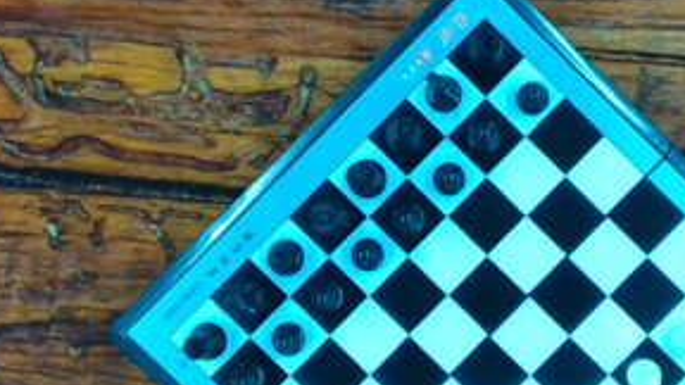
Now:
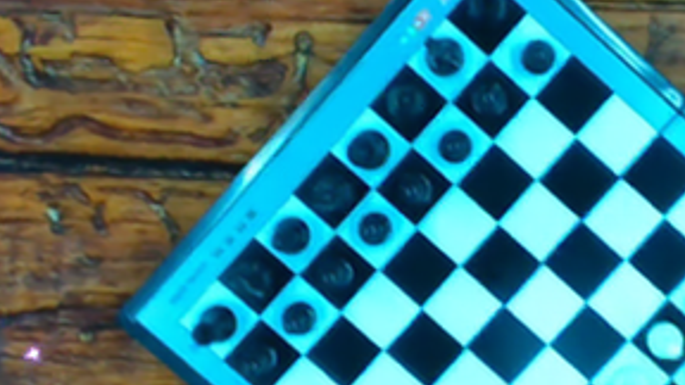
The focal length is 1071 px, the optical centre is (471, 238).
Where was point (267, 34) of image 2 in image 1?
[273, 66]
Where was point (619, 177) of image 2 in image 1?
[605, 215]
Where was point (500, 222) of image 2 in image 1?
[489, 254]
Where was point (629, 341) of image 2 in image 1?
[609, 375]
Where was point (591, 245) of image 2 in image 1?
[576, 280]
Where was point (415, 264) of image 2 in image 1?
[404, 291]
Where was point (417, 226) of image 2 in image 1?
[408, 255]
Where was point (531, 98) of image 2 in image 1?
[524, 137]
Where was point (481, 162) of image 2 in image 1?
[473, 195]
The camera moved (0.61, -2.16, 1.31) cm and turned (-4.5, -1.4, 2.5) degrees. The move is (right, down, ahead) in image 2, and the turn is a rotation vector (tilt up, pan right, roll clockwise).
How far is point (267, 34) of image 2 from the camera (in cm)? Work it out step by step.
In image 1: (273, 66)
Lens distortion: small
Without the rotation = (273, 66) rotated by (4.5, 1.4, -2.5) degrees = (288, -12)
Parallax in y = -12 - 34 = -46 px
Pixels from centre = -12 - 238 = -250 px
Depth = (focal length · move down - pixels from centre · move ahead) / parallax = (1071 · (-2.16) - (-250) · 1.31) / (-46) = (-2313.36 - (-327.5)) / (-46) = -1985.86 / (-46) = 43.2 cm
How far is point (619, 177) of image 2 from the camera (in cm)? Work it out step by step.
In image 1: (605, 215)
Lens distortion: small
Without the rotation = (605, 215) rotated by (4.5, 1.4, -2.5) degrees = (629, 124)
Parallax in y = 124 - 177 = -53 px
Pixels from centre = 124 - 238 = -114 px
Depth = (focal length · move down - pixels from centre · move ahead) / parallax = (1071 · (-2.16) - (-114) · 1.31) / (-53) = (-2313.36 - (-149.34)) / (-53) = -2164.02 / (-53) = 40.8 cm
